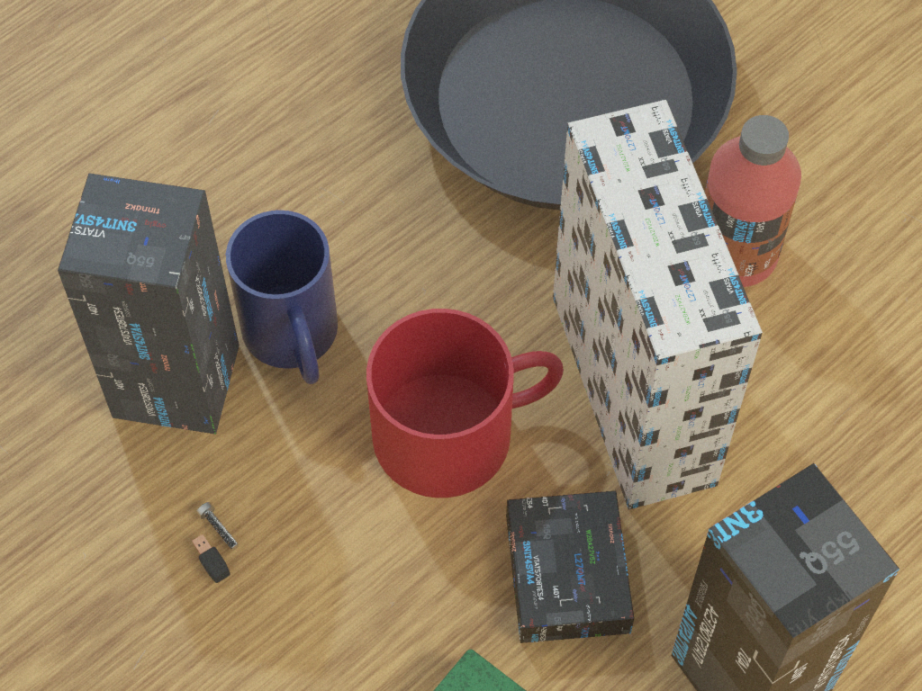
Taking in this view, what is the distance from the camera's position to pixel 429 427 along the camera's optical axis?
1.248m

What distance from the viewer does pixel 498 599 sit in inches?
47.06

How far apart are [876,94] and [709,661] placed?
48.5 cm

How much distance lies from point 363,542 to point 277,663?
97 millimetres

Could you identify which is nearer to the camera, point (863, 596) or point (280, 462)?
point (863, 596)

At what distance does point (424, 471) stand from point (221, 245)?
0.801 ft

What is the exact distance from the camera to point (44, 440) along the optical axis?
1249 millimetres

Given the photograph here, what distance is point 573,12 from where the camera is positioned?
1.413m

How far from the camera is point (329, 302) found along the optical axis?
1.240 m

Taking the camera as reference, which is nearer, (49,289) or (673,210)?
(673,210)

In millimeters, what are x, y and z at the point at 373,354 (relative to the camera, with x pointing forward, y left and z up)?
(1178, 55, -6)

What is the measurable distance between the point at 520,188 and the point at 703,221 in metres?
0.278

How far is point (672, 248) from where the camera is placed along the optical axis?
1073mm

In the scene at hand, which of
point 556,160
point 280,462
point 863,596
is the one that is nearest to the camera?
point 863,596

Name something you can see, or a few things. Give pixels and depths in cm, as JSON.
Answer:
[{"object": "box", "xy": [651, 303], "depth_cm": 105.6}]

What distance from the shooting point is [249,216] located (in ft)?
4.370

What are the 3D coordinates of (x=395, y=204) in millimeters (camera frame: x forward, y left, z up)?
(1337, 46, 100)

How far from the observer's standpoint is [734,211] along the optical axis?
1.226 m
